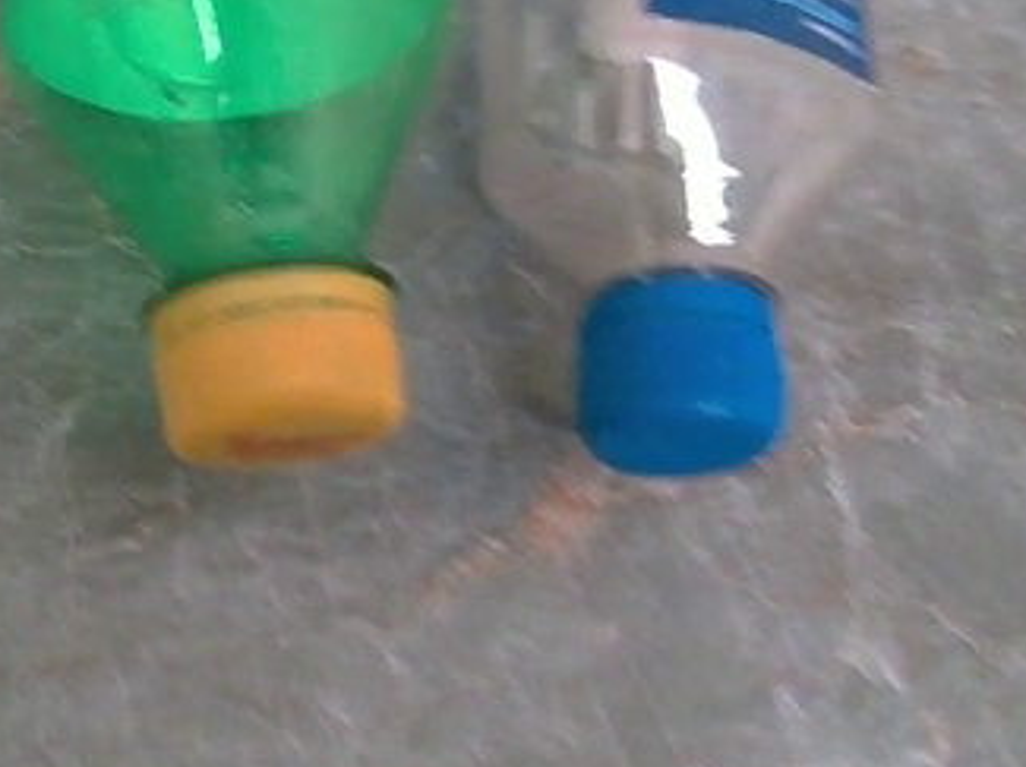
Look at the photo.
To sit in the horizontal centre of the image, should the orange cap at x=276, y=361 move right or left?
right
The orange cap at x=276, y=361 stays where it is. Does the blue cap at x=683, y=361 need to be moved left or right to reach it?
left
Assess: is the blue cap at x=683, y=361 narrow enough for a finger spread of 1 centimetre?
No
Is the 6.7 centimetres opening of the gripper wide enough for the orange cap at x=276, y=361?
Yes
